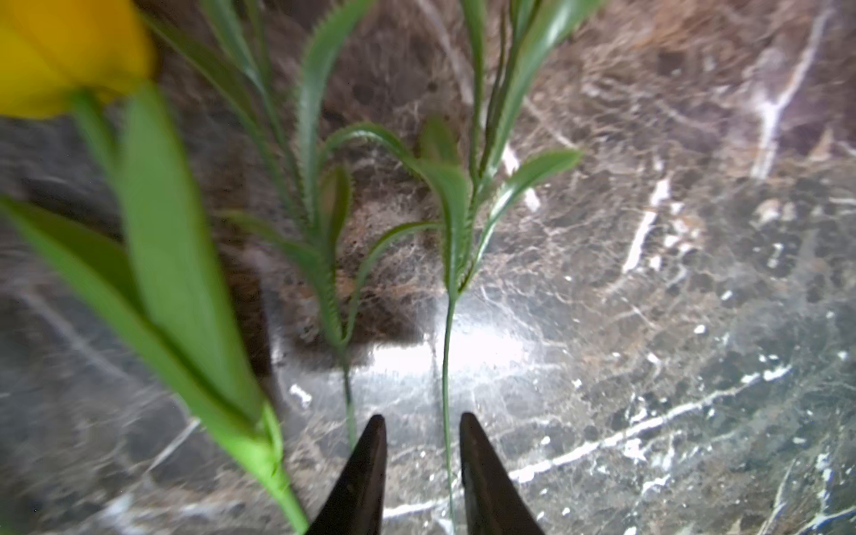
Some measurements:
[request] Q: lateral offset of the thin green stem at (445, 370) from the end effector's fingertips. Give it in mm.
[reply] right 10 mm
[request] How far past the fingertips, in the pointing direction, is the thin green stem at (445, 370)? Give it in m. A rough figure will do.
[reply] 0.03 m
